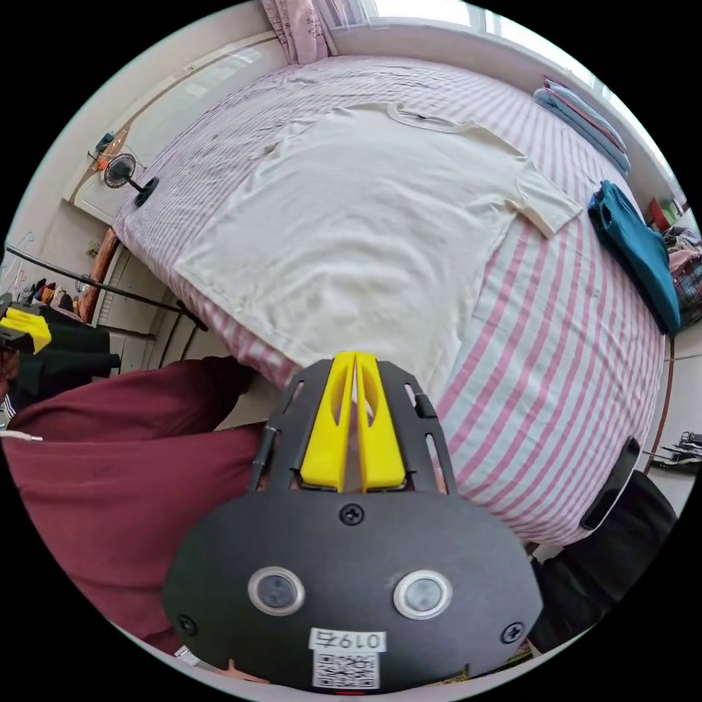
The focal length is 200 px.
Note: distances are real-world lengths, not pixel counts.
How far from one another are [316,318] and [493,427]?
258mm

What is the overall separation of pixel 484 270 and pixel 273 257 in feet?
0.985

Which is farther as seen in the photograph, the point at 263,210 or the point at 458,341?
the point at 263,210

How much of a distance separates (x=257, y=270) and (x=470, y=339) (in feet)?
1.031

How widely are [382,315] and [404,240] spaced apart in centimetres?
11.5

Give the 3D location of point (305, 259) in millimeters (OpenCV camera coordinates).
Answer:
(-69, -138, 268)

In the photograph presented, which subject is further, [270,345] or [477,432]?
[270,345]

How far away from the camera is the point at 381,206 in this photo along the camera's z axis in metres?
0.262

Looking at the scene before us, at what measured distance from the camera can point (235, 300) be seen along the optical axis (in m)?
0.276

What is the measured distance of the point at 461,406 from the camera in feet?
0.709

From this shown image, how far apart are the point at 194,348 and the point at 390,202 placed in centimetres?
136.0

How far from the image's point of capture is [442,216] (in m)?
0.243

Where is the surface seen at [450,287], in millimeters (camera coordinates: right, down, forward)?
(119, -84, 229)

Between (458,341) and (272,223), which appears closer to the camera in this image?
(458,341)

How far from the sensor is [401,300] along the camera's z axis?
0.784 ft

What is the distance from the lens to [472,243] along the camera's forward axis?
0.752 feet

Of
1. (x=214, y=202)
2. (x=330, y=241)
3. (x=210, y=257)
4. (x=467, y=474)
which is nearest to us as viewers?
(x=467, y=474)

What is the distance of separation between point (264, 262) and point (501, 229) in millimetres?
365

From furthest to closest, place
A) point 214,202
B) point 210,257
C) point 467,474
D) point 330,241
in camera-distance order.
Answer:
point 214,202
point 210,257
point 330,241
point 467,474

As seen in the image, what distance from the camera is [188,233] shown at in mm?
349

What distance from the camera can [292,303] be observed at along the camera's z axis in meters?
0.259

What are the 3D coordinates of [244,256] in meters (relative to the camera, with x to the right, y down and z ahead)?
(-0.182, -0.166, 0.289)

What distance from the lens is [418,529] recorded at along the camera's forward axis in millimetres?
40
